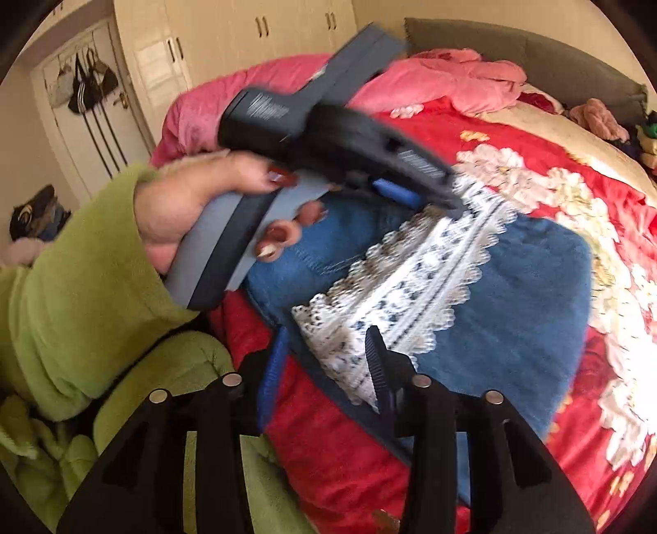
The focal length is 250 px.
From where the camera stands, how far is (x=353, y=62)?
0.316 ft

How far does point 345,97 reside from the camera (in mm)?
102

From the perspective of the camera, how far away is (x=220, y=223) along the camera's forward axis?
0.122m

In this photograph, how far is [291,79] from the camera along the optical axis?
1.469 ft

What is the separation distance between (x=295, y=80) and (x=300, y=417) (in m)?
0.611

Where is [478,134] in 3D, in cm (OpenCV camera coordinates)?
(25.0, -22.3, 31.3)

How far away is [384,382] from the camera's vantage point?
0.081m

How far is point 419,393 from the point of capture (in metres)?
0.070

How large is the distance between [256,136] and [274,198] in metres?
0.040

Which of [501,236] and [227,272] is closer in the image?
[227,272]

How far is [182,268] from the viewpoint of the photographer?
0.124m

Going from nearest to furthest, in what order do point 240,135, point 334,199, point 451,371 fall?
point 240,135, point 451,371, point 334,199

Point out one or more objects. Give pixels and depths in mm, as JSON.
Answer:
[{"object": "folded jeans", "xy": [513, 295], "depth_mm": 144}]

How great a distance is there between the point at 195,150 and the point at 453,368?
26.87 inches

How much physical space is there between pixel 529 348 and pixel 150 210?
9.16 inches

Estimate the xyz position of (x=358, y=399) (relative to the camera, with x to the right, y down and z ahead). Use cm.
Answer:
(1.8, 7.2, 12.7)

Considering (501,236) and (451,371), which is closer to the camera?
(451,371)

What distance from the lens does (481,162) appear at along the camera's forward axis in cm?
29.0
